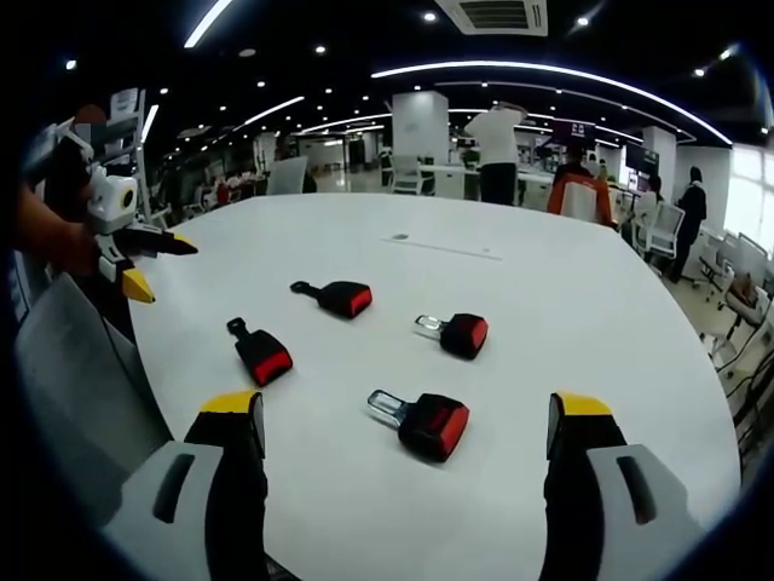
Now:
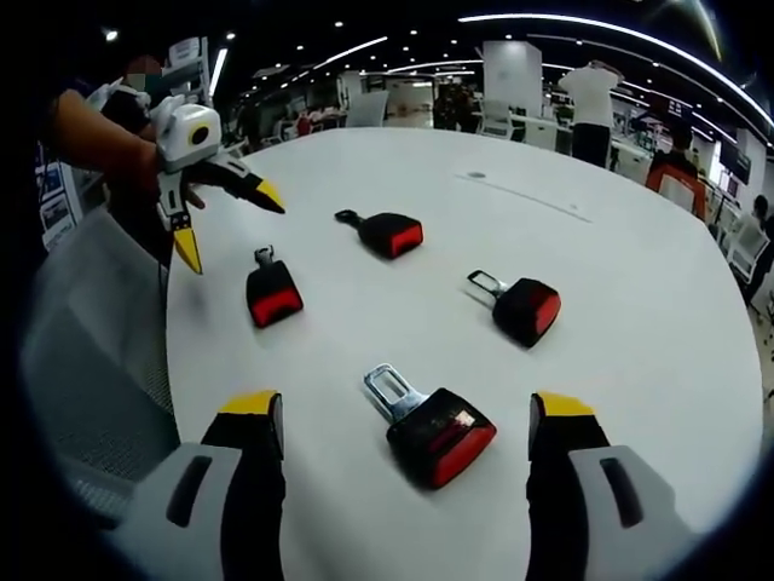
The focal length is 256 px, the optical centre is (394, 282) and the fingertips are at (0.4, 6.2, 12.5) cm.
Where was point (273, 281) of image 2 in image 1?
[264, 347]
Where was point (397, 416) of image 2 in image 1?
[399, 420]
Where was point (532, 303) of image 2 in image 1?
[467, 329]
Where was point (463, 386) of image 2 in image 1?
[437, 390]
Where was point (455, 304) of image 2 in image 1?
[409, 342]
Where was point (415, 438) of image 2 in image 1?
[417, 428]
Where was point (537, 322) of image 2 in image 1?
[474, 341]
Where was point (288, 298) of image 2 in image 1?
[282, 359]
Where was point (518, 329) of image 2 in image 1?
[460, 349]
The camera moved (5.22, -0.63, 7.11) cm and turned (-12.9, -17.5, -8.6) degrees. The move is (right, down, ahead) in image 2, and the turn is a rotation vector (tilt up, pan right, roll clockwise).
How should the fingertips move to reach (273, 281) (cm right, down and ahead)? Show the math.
Same point in image 1: (264, 347)
Lens distortion: too large to triangulate
Depth by eye ~ 24.1 cm
Right of the camera ~ -12.3 cm
Down from the camera ~ -0.1 cm
From the fingertips = (right, down, depth) - fingertips = (-12.3, -0.1, 24.1) - (0.4, 6.2, 12.5) = (-12.7, -6.3, 11.6) cm
Between the fingers? no
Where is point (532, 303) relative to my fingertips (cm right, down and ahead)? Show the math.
Same point in image 1: (467, 329)
Lens distortion: too large to triangulate
Depth by eye ~ 18.8 cm
Right of the camera ~ 11.3 cm
Down from the camera ~ 1.7 cm
From the fingertips = (right, down, depth) - fingertips = (11.3, 1.7, 18.8) - (0.4, 6.2, 12.5) = (10.9, -4.5, 6.3) cm
Between the fingers? no
